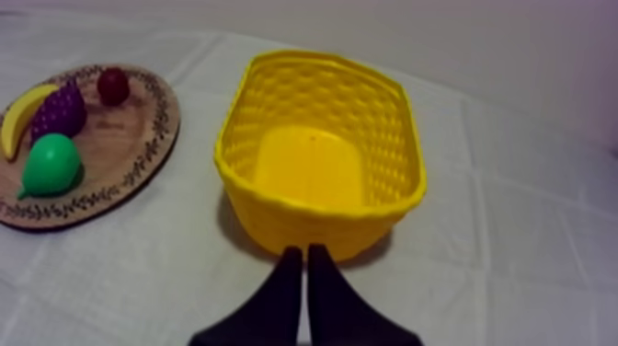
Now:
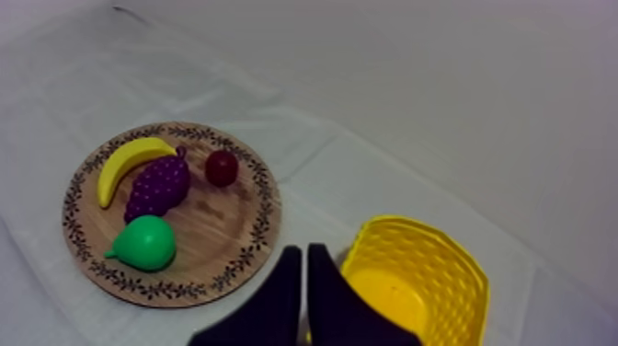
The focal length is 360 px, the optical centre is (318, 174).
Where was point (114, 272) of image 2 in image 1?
[28, 208]
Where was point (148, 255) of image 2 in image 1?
[53, 169]
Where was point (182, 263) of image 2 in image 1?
[92, 177]
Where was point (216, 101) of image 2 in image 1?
[100, 47]
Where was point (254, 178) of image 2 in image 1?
[146, 87]
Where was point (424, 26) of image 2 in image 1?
out of view
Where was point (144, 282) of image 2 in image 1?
[58, 205]
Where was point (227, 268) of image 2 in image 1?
[135, 163]
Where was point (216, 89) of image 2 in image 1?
[98, 39]
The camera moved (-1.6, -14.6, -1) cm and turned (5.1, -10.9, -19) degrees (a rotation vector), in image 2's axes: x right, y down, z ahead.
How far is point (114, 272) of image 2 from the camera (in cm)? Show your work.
In image 1: (28, 208)
Lens distortion: too large to triangulate
Depth by eye ≈ 36.2 cm
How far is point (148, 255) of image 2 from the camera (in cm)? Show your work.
In image 1: (53, 169)
Lens distortion: too large to triangulate
Depth by eye ≈ 35.7 cm
